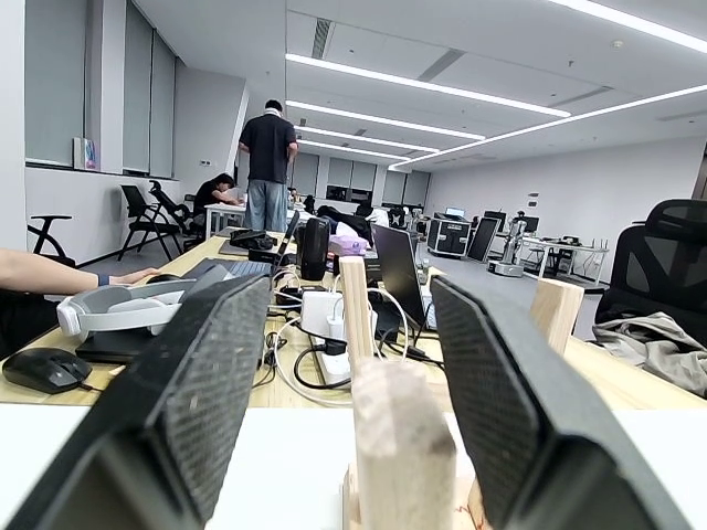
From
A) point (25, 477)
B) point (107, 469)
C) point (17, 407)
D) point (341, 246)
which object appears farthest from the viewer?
point (341, 246)

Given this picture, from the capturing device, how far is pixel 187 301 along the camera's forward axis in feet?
0.24

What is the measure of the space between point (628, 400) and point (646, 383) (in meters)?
0.12

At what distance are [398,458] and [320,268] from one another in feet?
3.41

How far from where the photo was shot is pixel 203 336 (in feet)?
0.21

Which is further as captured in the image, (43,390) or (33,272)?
(33,272)

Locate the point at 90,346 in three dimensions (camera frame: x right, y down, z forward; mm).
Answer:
(-382, 107, 491)

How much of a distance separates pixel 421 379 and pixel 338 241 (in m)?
1.11

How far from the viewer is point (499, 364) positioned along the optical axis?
6.1 centimetres

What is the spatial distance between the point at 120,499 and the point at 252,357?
0.134 ft

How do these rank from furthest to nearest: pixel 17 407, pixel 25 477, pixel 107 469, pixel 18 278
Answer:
1. pixel 18 278
2. pixel 17 407
3. pixel 25 477
4. pixel 107 469

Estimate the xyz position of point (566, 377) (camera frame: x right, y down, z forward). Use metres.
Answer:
(0.037, 0.018, 0.057)

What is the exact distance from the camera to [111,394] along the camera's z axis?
52 mm

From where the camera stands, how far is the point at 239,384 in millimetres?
77

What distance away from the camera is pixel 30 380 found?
0.42 metres

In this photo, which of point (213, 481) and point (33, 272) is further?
point (33, 272)

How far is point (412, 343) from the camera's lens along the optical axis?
2.378ft

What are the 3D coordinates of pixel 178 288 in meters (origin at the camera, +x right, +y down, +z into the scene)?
(-0.338, 0.030, 0.656)

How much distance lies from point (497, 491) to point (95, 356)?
579mm

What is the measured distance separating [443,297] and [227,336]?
5.5cm

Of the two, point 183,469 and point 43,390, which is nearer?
point 183,469

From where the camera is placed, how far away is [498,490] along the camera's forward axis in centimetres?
6.4

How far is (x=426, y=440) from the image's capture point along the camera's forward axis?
0.07 m
